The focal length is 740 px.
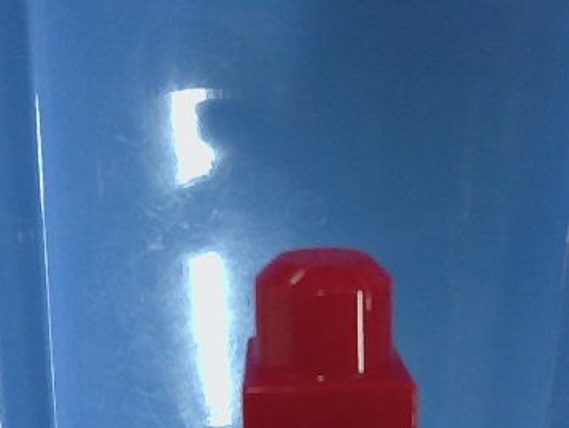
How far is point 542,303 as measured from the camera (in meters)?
0.309

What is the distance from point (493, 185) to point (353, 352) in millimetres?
174

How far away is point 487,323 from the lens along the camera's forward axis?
310mm

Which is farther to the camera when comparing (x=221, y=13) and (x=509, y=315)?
(x=509, y=315)

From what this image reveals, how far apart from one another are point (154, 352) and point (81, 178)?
7.9 centimetres

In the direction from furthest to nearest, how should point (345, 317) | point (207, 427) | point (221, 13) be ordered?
point (207, 427), point (221, 13), point (345, 317)

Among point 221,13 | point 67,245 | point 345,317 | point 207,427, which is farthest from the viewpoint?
point 207,427

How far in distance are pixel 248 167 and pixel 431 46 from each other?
3.25 inches

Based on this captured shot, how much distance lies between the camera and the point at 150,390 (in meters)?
0.314

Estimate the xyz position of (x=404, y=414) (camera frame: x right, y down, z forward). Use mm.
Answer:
(22, 37, 135)

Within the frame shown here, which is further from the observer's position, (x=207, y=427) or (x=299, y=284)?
(x=207, y=427)

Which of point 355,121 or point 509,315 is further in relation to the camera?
point 509,315

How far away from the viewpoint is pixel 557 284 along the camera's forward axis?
307mm

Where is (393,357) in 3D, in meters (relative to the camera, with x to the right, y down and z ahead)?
(0.021, 0.028, 0.144)

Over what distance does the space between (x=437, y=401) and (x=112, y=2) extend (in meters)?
0.211

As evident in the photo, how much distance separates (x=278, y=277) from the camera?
0.143m

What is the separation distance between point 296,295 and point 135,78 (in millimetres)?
164

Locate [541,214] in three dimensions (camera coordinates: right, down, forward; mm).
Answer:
(103, 0, 298)

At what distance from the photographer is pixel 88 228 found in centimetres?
29.3

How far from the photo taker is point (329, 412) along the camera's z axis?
13.5cm

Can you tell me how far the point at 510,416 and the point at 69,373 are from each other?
19.2cm

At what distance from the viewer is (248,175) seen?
29.0 centimetres

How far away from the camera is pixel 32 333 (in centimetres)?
29.6
